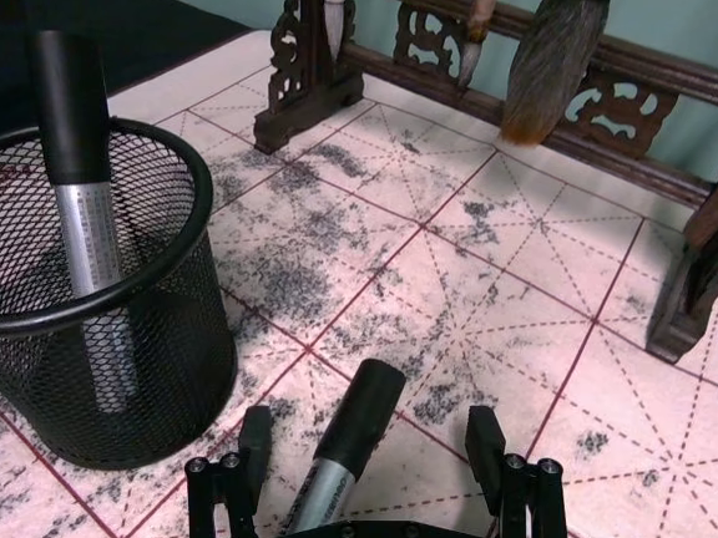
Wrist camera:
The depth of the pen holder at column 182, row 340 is 0.155 m.
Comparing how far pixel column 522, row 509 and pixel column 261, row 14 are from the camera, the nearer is pixel column 522, row 509.
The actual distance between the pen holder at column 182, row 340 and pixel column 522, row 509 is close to 0.110 m.
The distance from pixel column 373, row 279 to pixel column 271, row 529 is 0.122 m.
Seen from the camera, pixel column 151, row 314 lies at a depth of 0.136 m.
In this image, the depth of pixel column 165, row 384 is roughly 0.158 m.
